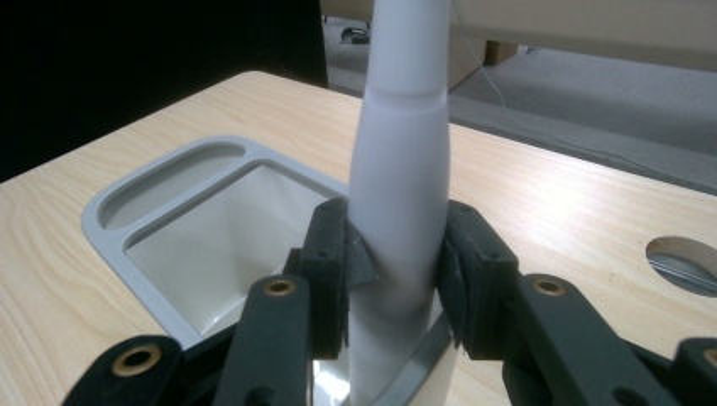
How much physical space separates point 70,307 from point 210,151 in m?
0.173

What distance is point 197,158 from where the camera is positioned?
0.589ft

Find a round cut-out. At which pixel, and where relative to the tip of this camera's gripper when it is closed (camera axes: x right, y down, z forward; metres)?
(685, 264), offset (0.222, 0.037, 0.145)

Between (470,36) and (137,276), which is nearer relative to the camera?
(137,276)

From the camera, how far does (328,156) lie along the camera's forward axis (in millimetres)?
364

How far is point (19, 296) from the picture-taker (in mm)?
261

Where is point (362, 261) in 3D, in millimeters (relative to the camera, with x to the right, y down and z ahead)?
(1, 13, 83)

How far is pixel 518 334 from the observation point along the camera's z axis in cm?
6.9

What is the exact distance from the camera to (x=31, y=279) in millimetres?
272

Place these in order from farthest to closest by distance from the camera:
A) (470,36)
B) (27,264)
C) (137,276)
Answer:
(470,36) → (27,264) → (137,276)

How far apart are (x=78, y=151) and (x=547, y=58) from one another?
2.291 m

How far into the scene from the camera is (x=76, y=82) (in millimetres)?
752

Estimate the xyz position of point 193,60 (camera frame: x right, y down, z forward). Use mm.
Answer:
(-420, -365, 935)

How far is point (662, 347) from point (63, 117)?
0.987m

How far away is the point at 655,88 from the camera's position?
5.705 ft

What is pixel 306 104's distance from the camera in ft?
1.476

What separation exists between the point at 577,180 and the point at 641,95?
1.864m

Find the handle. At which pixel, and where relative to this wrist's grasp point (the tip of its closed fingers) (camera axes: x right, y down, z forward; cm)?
(401,161), offset (0.0, -1.5, -3.4)

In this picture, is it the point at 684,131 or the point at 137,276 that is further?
the point at 684,131
